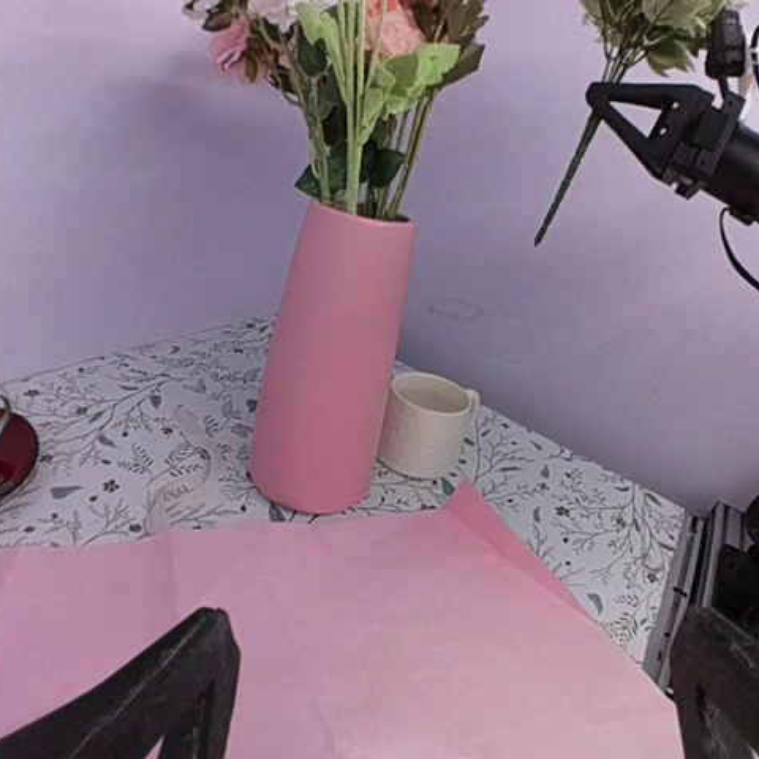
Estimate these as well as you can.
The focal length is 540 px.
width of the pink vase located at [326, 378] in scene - 104 millimeters
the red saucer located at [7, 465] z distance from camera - 370 millimeters
